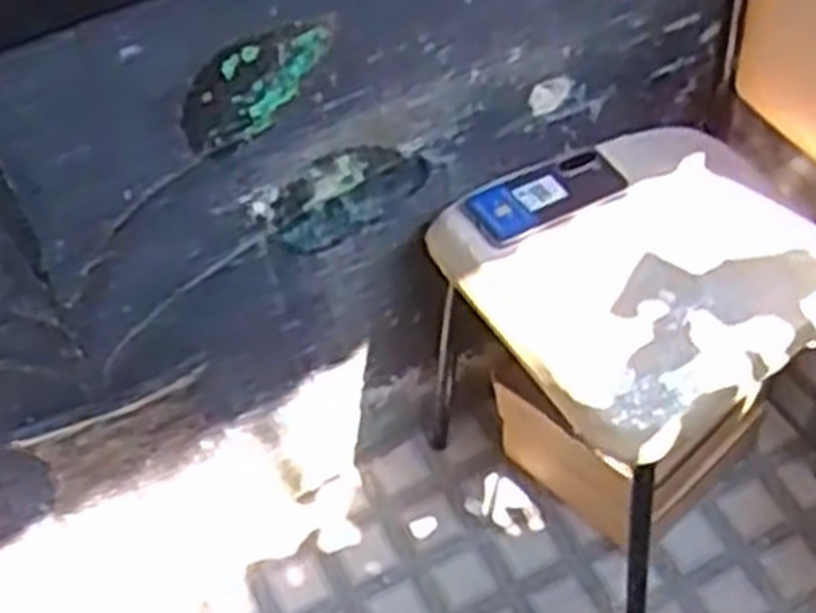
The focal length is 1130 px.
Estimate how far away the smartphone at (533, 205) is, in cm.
121.5
